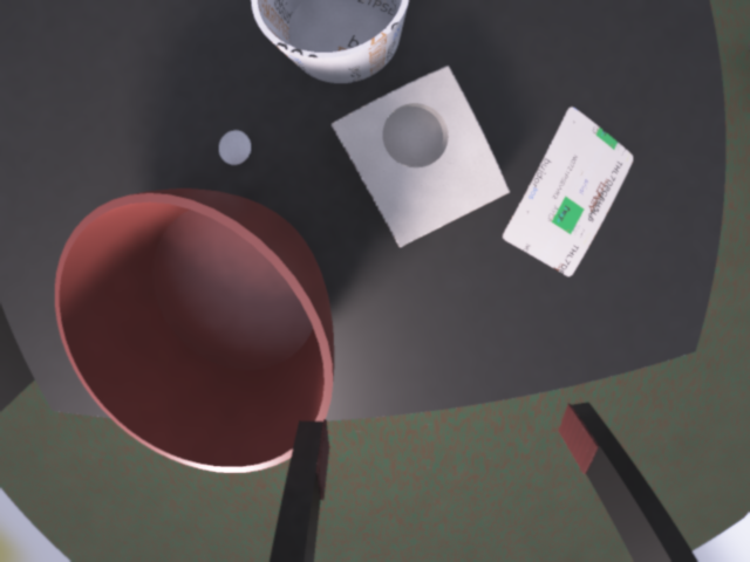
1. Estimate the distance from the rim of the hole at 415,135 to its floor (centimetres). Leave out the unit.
1.4
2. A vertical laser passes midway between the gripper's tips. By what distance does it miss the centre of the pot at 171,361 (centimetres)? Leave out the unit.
10.8
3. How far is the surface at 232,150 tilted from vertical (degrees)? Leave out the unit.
90
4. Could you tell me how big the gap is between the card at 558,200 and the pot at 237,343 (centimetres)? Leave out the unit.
10.0
